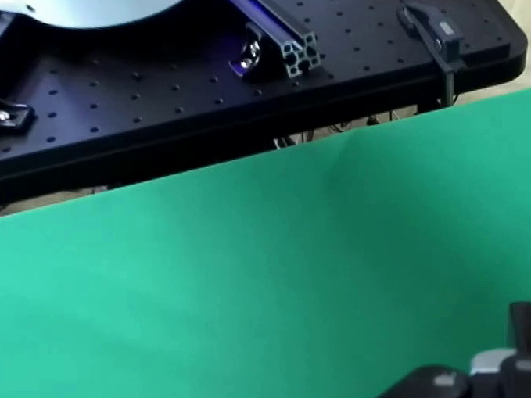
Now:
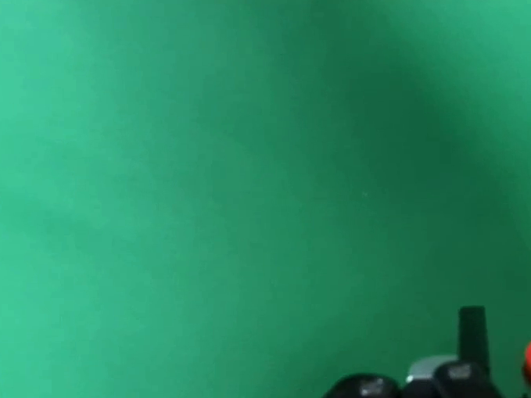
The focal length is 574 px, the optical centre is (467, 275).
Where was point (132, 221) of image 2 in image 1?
[177, 345]
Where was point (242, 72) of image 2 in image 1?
[270, 230]
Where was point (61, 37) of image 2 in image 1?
[146, 218]
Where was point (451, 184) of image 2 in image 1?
[427, 302]
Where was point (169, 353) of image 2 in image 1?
out of view
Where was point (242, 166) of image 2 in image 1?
[262, 298]
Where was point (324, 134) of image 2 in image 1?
[328, 270]
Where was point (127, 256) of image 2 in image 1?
[169, 371]
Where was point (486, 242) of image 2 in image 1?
[454, 347]
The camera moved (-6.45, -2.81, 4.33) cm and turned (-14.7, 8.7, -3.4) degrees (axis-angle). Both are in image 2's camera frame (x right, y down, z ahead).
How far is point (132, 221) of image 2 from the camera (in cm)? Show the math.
Match in image 1: (177, 345)
Lens distortion: small
With the camera's turn undone = (177, 345) rotated by (14.7, -8.7, 3.4) degrees = (56, 174)
Disparity in x = 56 − 132 = -76 px
Pixels from centre = 56 − 467 = -411 px
Depth = (focal length × move right − pixels from centre × move ahead) ÷ disparity = (574 × (-6.45) − (-411) × 4.33) ÷ (-76) = (-3702.3 − (-1779.63)) ÷ (-76) = -1922.67 ÷ (-76) = 25.3 cm
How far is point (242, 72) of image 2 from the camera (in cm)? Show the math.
Match in image 1: (270, 230)
Lens distortion: small
With the camera's turn undone = (270, 230) rotated by (14.7, -8.7, 3.4) degrees = (158, 50)
Disparity in x = 158 − 242 = -84 px
Pixels from centre = 158 − 467 = -309 px
Depth = (focal length × move right − pixels from centre × move ahead) ÷ disparity = (574 × (-6.45) − (-309) × 4.33) ÷ (-84) = (-3702.3 − (-1337.97)) ÷ (-84) = -2364.33 ÷ (-84) = 28.1 cm
